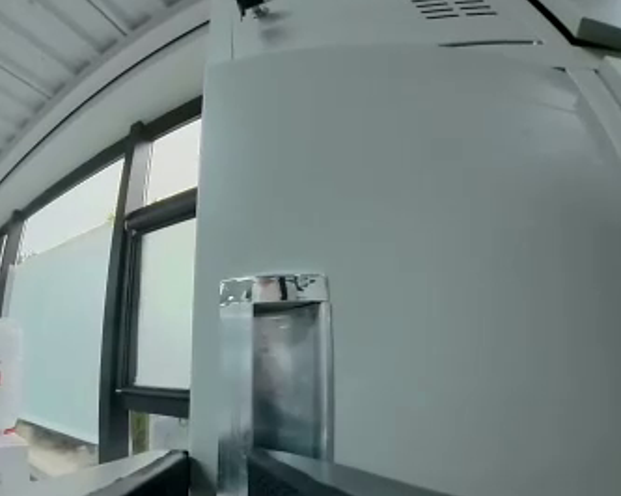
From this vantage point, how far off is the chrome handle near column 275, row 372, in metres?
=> 0.102 metres.
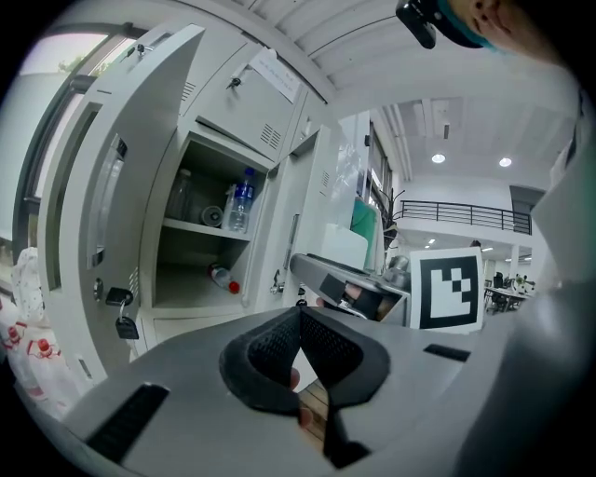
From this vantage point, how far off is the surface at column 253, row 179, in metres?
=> 0.475 metres.
